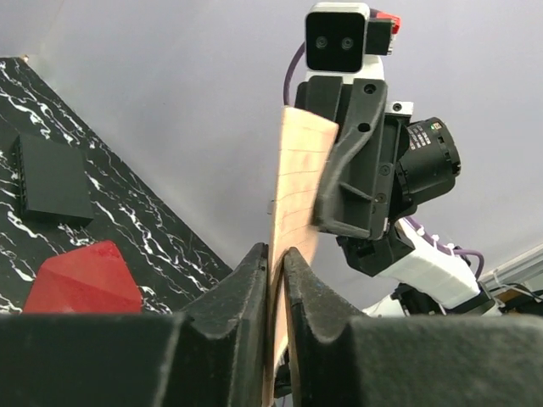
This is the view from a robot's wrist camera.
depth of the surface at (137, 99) roughly 30.9 inches
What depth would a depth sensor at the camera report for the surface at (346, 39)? roughly 9.9 inches
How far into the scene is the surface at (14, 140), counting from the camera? roughly 24.8 inches
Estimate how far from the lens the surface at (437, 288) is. roughly 18.0 inches
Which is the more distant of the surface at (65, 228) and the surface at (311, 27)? the surface at (65, 228)
